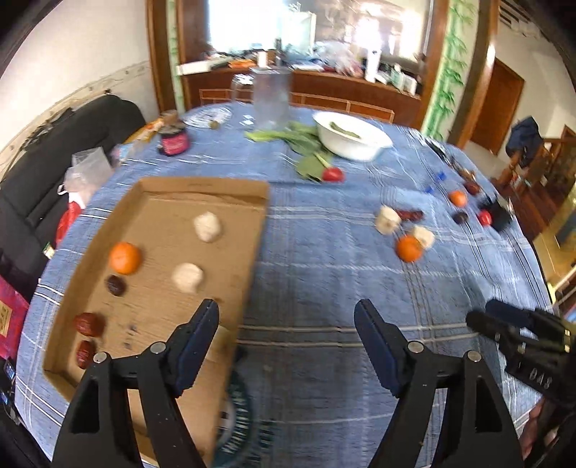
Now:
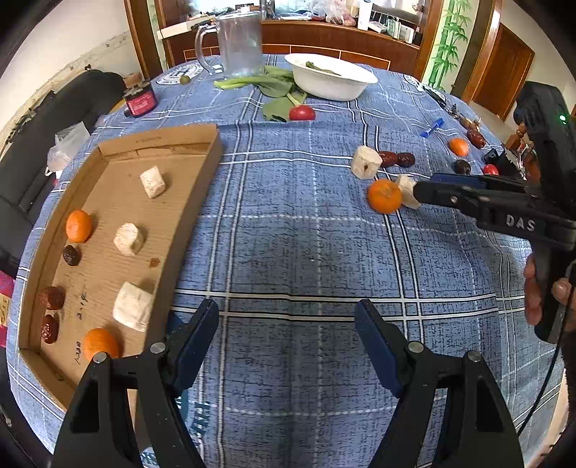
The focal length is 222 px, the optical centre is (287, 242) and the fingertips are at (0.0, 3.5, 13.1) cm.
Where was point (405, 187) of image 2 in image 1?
[418, 238]
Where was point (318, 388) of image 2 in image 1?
[364, 397]
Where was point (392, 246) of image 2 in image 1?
[410, 287]
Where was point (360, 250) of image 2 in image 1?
[387, 291]
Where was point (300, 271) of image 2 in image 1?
[345, 309]
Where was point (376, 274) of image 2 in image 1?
[400, 309]
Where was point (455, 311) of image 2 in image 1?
[460, 333]
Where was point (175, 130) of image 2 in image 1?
[227, 181]
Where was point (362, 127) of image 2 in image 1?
[380, 188]
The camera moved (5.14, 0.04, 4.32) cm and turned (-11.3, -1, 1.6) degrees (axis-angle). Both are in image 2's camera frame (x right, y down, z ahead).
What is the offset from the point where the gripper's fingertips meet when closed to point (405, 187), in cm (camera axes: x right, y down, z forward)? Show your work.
In image 1: (418, 238)
Lens distortion: too large to triangulate
Depth ≈ 18.9 cm
Right of the camera ≈ 11.6 cm
Down from the camera ≈ -5.4 cm
From the fingertips = (right, down, depth) - fingertips = (11.6, -5.4, 18.9) - (0.0, 3.5, 13.1) = (11.6, -8.9, 5.8) cm
Between the fingers? no
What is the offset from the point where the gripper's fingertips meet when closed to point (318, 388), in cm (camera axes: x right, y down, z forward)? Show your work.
In image 1: (364, 397)
Lens distortion: too large to triangulate
Depth ≈ 12.7 cm
Right of the camera ≈ 2.1 cm
Down from the camera ≈ 10.0 cm
From the fingertips = (right, down, depth) - fingertips = (2.1, 10.0, 12.7) - (0.0, 3.5, 13.1) = (2.1, 6.5, -0.4) cm
Between the fingers? no
